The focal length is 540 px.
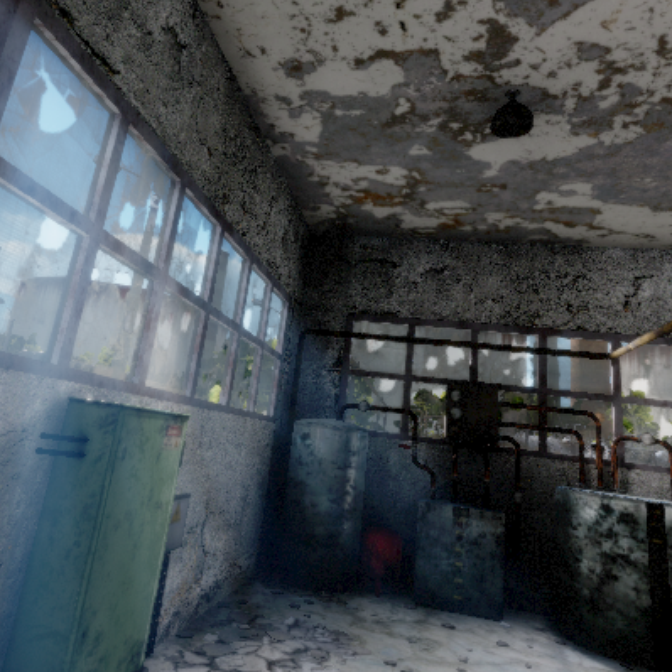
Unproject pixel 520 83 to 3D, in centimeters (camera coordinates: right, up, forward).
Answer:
(228, 316, 650)

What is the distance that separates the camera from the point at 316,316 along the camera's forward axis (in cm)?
1191

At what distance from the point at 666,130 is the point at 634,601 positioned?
657cm

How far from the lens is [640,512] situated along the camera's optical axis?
339 inches

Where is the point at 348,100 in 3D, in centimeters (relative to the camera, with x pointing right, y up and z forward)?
(17, 328, 713)

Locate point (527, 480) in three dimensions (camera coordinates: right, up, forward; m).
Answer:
(3.53, -2.59, 10.72)

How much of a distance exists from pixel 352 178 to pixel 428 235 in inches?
115

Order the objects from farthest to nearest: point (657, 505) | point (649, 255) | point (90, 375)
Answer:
point (649, 255), point (657, 505), point (90, 375)

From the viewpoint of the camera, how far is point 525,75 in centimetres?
634

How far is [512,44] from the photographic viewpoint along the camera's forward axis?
5.85 metres

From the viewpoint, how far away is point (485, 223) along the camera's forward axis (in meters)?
10.8

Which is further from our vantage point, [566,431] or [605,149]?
[566,431]

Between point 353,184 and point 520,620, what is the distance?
7858mm

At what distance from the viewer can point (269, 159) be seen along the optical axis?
8633 millimetres

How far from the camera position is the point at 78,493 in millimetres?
4068

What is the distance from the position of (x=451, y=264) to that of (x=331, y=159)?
4109 mm

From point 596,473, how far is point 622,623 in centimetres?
274

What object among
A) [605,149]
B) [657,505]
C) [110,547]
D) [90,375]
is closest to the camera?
[110,547]

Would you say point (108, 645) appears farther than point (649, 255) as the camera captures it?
No

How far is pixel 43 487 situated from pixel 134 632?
1603 mm

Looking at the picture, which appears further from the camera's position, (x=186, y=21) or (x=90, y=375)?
(x=186, y=21)

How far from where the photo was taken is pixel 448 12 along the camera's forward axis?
5454 mm

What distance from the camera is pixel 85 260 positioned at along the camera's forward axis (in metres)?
4.28
